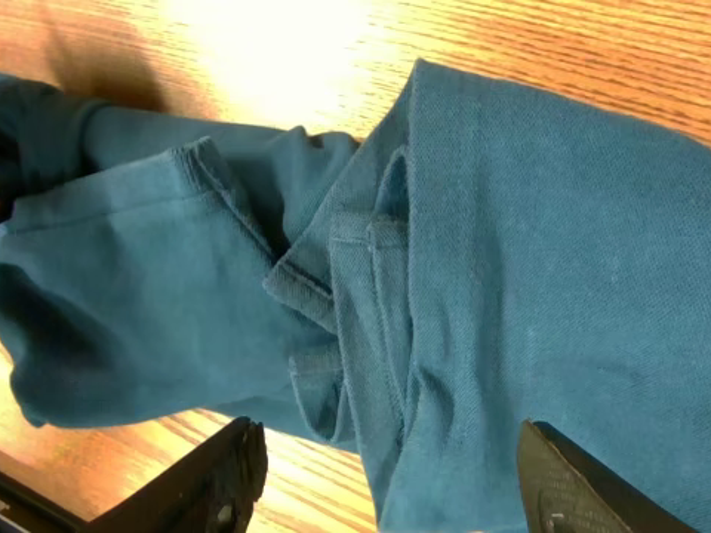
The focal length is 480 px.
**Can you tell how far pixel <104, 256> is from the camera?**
Approx. 22.4cm

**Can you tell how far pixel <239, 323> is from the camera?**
Approx. 21.8cm

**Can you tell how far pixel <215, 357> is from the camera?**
Approx. 22.7cm

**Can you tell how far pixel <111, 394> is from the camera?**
Approx. 24.5cm

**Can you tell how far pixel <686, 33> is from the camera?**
Approx. 16.9cm

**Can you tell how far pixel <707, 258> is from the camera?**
Approx. 14.7cm

